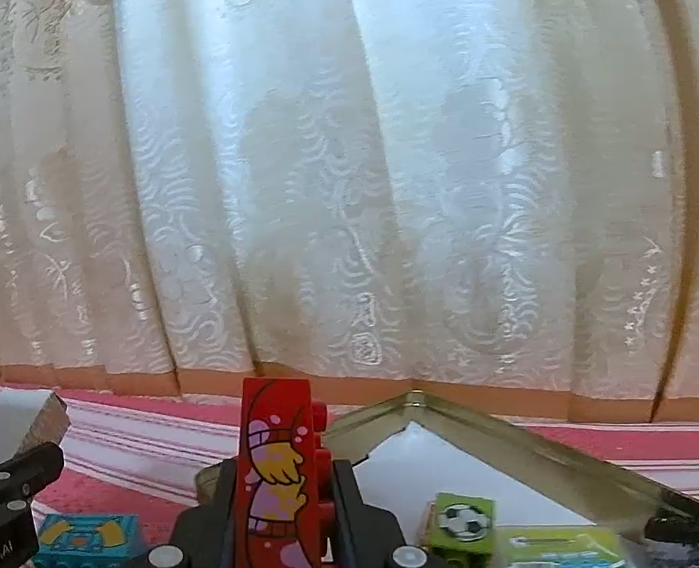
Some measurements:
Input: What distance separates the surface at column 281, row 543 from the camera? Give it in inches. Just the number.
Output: 3.2
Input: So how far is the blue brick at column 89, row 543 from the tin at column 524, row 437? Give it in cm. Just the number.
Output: 28.3
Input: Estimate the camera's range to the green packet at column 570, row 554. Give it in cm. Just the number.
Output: 17.5
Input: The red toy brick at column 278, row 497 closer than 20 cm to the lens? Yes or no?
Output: Yes.
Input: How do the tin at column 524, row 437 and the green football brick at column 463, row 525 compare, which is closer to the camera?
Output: green football brick
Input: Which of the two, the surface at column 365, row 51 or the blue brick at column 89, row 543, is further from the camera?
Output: surface at column 365, row 51
